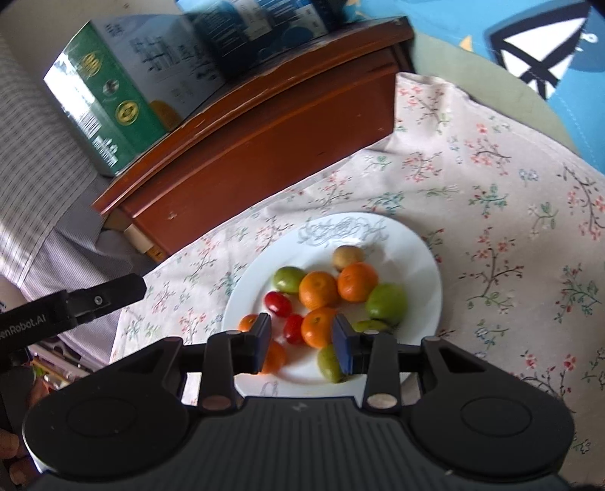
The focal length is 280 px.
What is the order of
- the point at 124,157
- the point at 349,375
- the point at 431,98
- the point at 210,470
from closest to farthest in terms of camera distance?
the point at 210,470 → the point at 349,375 → the point at 431,98 → the point at 124,157

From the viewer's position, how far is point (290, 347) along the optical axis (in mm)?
228

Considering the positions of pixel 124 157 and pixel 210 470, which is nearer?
pixel 210 470

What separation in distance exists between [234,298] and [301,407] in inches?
9.39

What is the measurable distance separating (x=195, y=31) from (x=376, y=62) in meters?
0.39

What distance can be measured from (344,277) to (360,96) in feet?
0.74

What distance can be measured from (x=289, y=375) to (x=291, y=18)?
20.57 inches

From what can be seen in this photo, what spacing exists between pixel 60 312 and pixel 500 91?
321 mm

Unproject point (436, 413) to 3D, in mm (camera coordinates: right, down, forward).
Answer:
(30, 35, 49)

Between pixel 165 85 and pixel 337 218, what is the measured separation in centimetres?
28.4

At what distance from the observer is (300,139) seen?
33.1cm

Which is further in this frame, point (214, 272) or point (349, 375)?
point (214, 272)

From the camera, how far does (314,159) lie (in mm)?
351

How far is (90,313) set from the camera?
12.6cm

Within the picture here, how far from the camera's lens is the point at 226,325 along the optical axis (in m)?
0.26

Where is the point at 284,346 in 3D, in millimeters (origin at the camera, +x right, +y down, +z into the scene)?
(-12, 79, 231)

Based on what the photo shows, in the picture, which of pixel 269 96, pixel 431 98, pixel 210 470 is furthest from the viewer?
pixel 269 96

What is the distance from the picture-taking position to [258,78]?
25.8cm

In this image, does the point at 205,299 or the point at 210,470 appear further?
the point at 205,299

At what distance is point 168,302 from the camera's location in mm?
374

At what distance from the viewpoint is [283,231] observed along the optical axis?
13.08 inches

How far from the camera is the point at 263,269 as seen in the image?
29.7cm

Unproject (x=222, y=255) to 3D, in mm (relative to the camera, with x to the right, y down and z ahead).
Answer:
(-102, 1, 370)
